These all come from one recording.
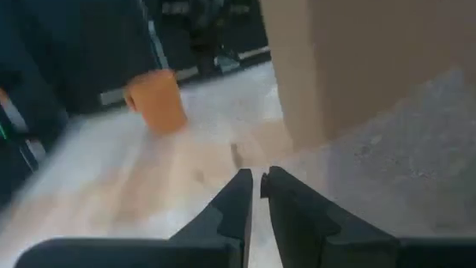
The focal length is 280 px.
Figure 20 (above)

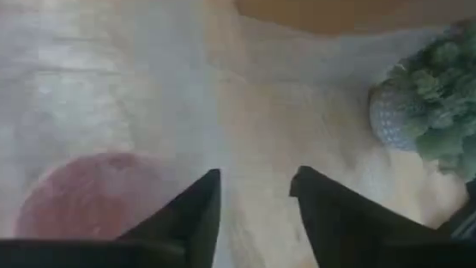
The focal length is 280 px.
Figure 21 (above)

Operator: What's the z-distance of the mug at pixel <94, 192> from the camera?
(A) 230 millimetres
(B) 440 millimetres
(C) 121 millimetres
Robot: (A)
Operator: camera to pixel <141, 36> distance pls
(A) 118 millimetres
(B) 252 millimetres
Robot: (B)
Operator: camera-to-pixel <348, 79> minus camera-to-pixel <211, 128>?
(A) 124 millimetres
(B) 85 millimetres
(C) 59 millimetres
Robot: (C)
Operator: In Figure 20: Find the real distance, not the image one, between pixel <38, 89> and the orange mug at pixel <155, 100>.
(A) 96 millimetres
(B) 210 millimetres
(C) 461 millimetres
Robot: (C)
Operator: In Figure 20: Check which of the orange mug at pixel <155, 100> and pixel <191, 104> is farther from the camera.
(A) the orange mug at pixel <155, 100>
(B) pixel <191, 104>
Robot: (B)
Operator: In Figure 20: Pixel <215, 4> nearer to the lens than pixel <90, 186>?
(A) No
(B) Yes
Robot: (A)
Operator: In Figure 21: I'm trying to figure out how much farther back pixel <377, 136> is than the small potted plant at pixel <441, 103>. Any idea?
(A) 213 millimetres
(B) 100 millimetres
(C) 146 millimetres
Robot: (B)
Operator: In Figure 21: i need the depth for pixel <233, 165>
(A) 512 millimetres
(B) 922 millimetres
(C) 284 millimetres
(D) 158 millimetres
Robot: (C)
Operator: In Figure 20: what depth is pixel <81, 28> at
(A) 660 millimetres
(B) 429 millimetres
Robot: (A)
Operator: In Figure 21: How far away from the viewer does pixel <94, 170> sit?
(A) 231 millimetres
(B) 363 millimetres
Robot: (A)
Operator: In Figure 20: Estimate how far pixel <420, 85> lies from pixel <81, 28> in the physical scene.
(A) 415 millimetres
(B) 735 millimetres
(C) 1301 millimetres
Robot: (B)
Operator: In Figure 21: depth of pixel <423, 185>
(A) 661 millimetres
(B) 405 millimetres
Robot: (B)
